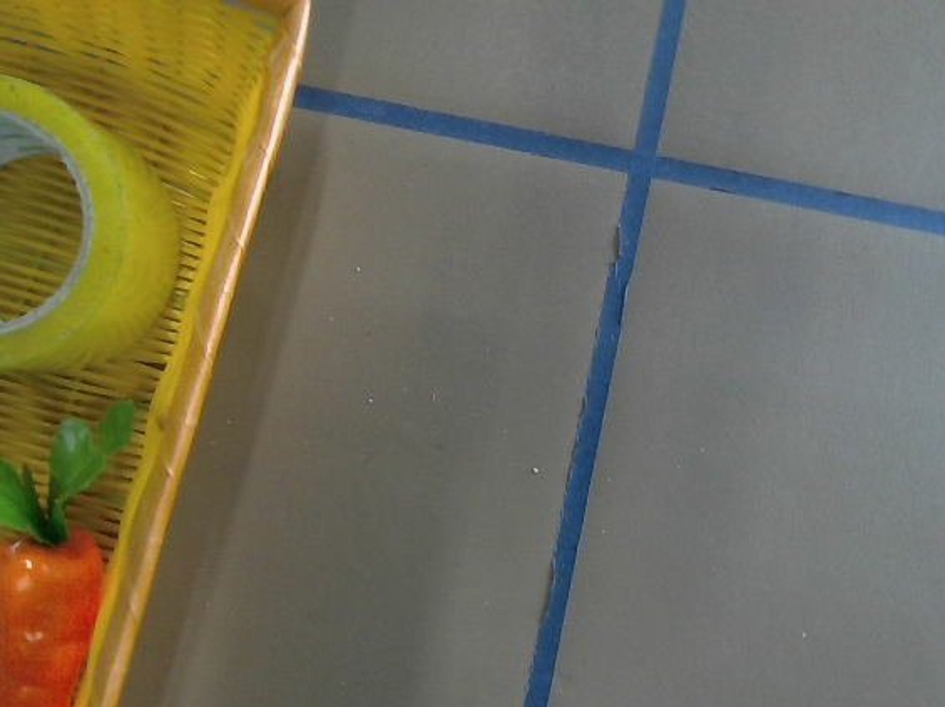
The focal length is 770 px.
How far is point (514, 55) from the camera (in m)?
0.339
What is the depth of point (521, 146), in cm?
33.8
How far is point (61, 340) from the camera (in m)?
0.283
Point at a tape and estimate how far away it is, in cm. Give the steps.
Pixel: (112, 291)
Endpoints: (89, 121), (89, 361)
Size in pixels = 361 - 121 = 240 px
Physical size: about 9.1 cm
Distance from the camera = focal length * physical size / size in pixels = 770 * 9.1 / 240 = 29.2 cm
